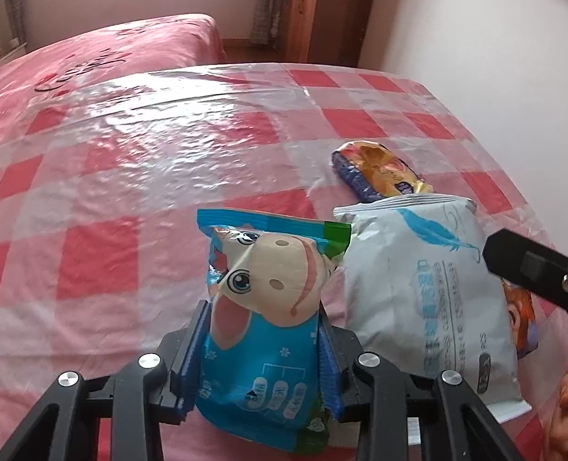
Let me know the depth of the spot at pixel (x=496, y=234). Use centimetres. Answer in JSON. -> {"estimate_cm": 8.9}
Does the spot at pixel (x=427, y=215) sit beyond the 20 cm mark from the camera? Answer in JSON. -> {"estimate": false}
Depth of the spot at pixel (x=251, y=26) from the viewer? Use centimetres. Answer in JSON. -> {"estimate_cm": 197.9}
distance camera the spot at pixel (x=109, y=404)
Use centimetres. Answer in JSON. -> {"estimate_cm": 5.7}
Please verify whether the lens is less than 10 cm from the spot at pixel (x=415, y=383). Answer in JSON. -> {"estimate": true}
